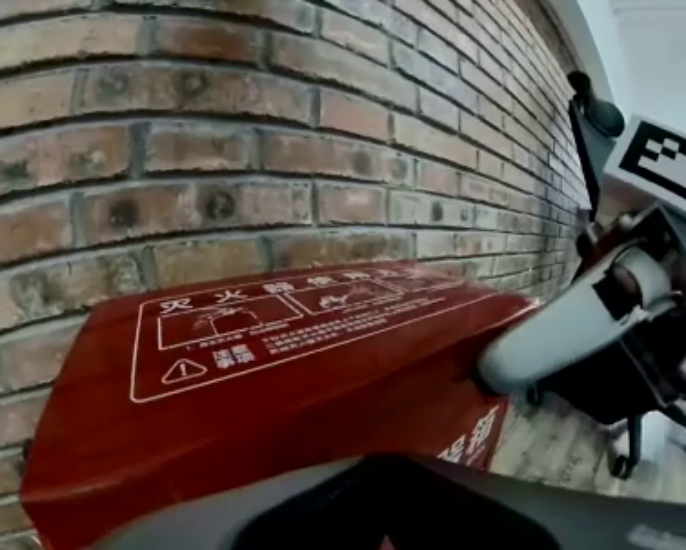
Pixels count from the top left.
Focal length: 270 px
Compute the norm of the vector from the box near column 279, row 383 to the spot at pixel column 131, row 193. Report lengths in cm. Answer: I'd say 24.8 centimeters.
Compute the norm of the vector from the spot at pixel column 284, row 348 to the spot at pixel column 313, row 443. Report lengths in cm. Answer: I'd say 5.1 centimeters.
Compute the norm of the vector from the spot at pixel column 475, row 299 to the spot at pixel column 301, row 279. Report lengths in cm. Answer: I'd say 15.3 centimeters.
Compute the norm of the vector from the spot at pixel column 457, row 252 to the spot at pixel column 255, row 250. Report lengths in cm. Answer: I'd say 39.5 centimeters.
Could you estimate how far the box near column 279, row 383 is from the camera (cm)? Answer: The camera is 9.9 centimeters from the box near column 279, row 383.
